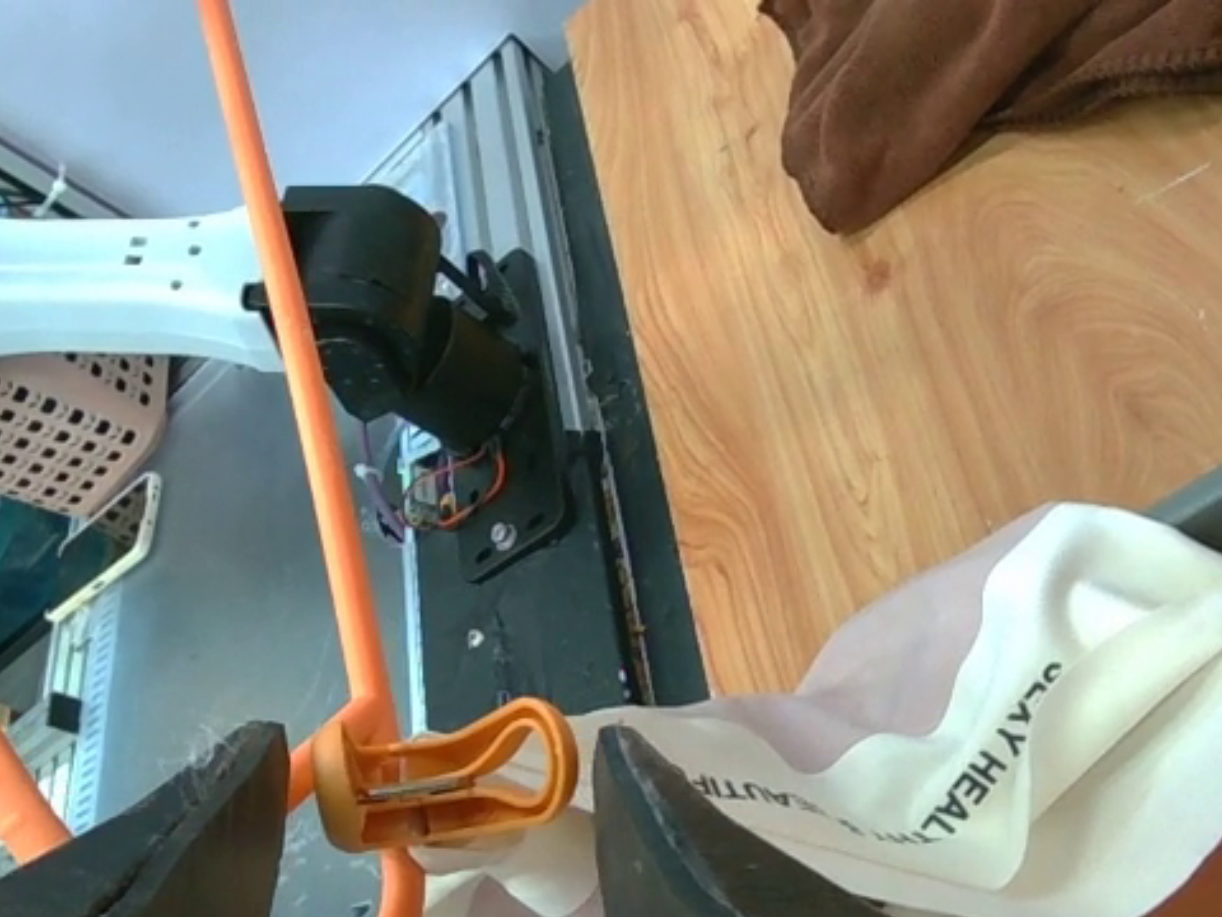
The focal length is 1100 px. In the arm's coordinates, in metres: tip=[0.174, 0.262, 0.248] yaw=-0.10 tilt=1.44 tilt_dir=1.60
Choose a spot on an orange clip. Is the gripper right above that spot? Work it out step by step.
Orange clip: at (400, 790)
Spot straight below the gripper: (476, 762)
Gap right in the picture ~ -0.009 m
Gap up in the picture ~ -0.004 m
Picture right, in the arm's axes = (cos(yaw), sin(yaw)) = (cos(-0.10), sin(-0.10)) = (0.995, -0.100)
Picture up, in the arm's axes = (-sin(yaw), cos(yaw)) = (0.100, 0.995)
Move = gap right * picture right + gap up * picture up = -0.009 * (0.995, -0.100) + (-0.004) * (0.100, 0.995) = (-0.009, -0.003) m
Target = tip + move = (0.174, 0.262) + (-0.009, -0.003) = (0.165, 0.259) m
Distance to move = sqrt((-0.009)**2 + (-0.003)**2) = 0.009 m
Lined up (within 0.02 m)? 0.009 < 0.02, so yes
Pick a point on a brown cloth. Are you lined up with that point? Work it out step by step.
Brown cloth: at (925, 75)
Spot straight below the gripper: (476, 762)
Gap right in the picture ~ 0.039 m
Gap up in the picture ~ 0.321 m
Picture right, in the arm's axes = (cos(yaw), sin(yaw)) = (cos(-0.10), sin(-0.10)) = (0.995, -0.100)
Picture up, in the arm's axes = (-sin(yaw), cos(yaw)) = (0.100, 0.995)
Move = gap right * picture right + gap up * picture up = 0.039 * (0.995, -0.100) + 0.321 * (0.100, 0.995) = (0.071, 0.315) m
Target = tip + move = (0.174, 0.262) + (0.071, 0.315) = (0.245, 0.577) m
Distance to move = sqrt(0.071**2 + 0.315**2) = 0.323 m
Lined up (within 0.02 m)? 0.323 >= 0.02, so no
